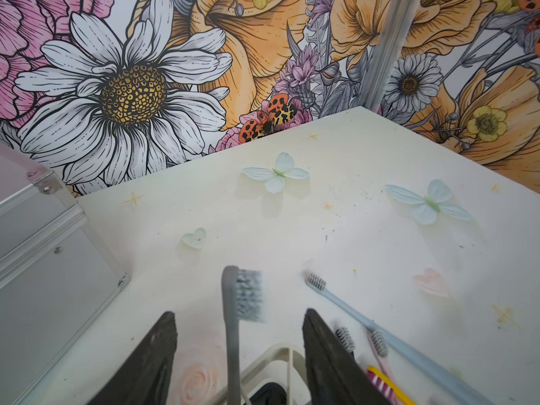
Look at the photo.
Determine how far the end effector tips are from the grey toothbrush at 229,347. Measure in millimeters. 9 millimeters
